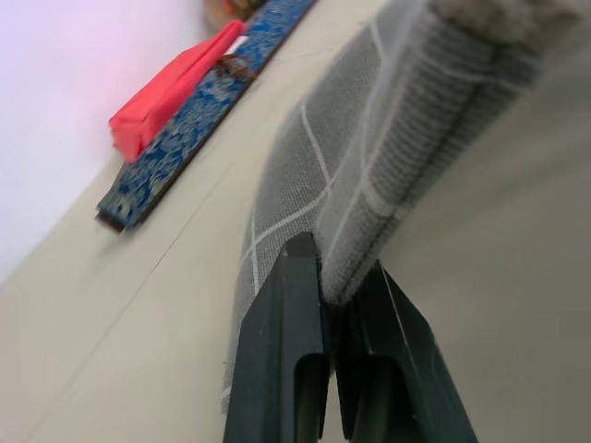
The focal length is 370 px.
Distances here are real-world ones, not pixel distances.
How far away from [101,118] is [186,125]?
30.1cm

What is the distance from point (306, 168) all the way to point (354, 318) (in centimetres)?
6.2

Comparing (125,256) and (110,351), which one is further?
(125,256)

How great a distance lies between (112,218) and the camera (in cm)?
33.2

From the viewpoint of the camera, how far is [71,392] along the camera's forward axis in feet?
0.755

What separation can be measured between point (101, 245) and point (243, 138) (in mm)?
190

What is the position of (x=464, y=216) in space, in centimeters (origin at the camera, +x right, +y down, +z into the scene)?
(6.1, -0.3, 12.9)

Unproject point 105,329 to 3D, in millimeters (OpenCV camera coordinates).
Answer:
(-131, 75, 254)

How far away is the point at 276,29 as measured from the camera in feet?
1.379

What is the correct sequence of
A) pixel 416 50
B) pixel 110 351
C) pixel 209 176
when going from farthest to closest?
pixel 209 176 → pixel 110 351 → pixel 416 50

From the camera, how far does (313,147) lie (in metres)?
0.114

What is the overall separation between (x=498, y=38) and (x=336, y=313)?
0.163 ft

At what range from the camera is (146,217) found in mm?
343

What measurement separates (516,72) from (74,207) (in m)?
0.632

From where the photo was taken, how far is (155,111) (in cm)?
41.0

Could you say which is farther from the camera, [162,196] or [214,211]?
[162,196]

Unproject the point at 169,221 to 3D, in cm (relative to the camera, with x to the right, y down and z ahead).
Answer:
(-10.4, -0.2, 30.7)

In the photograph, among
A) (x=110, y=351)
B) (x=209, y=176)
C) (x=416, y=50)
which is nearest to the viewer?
(x=416, y=50)

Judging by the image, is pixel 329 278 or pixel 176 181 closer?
pixel 329 278

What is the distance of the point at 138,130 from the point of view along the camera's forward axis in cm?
43.5

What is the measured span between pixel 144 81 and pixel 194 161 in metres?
0.347

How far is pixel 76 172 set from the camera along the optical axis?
1.862ft

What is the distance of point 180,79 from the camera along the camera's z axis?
41.9 centimetres
